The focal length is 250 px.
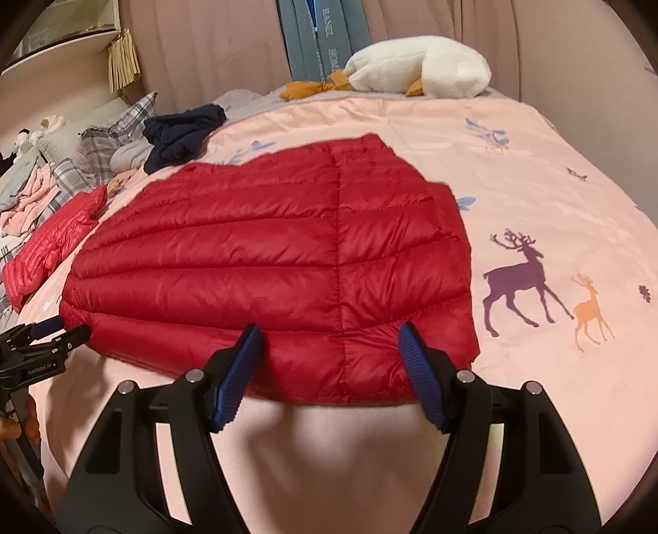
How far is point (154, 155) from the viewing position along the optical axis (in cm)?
65.3

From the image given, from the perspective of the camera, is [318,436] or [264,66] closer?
[318,436]

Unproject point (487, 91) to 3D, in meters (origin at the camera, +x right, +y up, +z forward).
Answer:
(0.540, 0.581, 0.592)

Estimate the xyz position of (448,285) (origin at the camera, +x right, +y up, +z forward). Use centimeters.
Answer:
(6.1, -1.2, 11.9)

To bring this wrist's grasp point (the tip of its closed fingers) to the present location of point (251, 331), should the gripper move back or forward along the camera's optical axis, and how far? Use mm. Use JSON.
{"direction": "back", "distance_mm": 22}

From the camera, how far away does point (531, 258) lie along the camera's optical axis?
18.1 cm

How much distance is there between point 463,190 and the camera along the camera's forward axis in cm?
28.0

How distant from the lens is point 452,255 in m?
0.129

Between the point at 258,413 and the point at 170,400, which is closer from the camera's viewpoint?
the point at 170,400

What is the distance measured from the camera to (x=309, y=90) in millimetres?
841

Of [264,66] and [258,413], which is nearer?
[258,413]

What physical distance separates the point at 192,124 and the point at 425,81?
28.45 inches

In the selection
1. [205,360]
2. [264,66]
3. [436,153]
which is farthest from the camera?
[264,66]

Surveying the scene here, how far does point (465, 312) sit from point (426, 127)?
1.755ft

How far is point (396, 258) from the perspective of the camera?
13.3cm

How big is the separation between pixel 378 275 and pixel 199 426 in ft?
0.347

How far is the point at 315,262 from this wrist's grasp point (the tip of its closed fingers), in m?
0.037

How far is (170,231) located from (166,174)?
2.110ft

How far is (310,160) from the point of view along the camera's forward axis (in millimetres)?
218

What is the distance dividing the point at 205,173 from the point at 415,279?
23.8 cm

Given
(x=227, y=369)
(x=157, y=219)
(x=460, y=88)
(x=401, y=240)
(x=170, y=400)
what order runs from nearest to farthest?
(x=170, y=400) < (x=227, y=369) < (x=401, y=240) < (x=157, y=219) < (x=460, y=88)

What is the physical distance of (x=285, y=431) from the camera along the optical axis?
122mm

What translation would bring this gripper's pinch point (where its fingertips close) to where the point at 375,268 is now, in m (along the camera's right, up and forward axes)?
(0.023, 0.033, 0.002)

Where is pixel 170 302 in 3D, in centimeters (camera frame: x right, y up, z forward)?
(-9.4, -2.5, 12.8)

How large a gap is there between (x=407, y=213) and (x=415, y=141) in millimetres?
370

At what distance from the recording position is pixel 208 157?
641mm

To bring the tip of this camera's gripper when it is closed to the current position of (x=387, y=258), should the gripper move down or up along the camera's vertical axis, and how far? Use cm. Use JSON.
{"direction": "up", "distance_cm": 3.8}
